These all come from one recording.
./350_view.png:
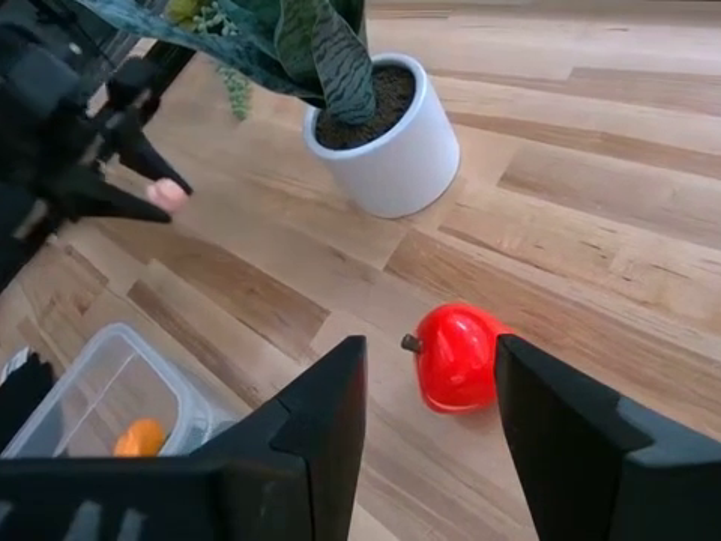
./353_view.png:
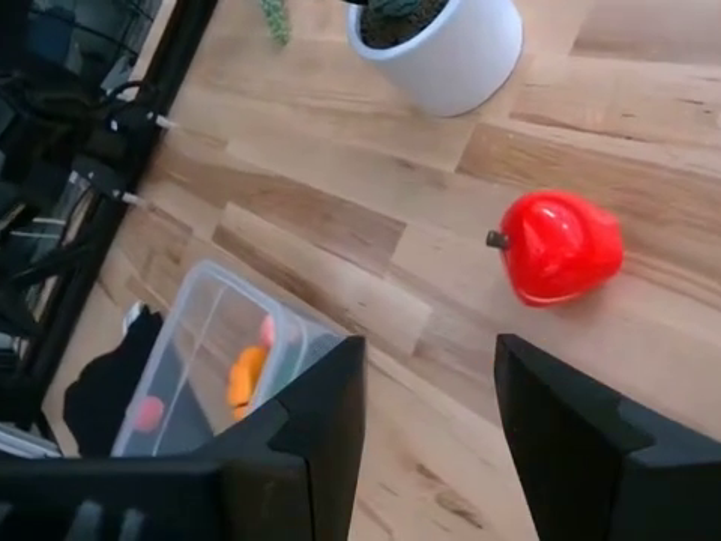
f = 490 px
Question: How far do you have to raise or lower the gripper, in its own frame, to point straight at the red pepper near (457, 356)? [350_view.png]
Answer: down 7.0 centimetres

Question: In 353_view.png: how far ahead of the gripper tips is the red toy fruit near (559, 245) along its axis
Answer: about 12.2 centimetres

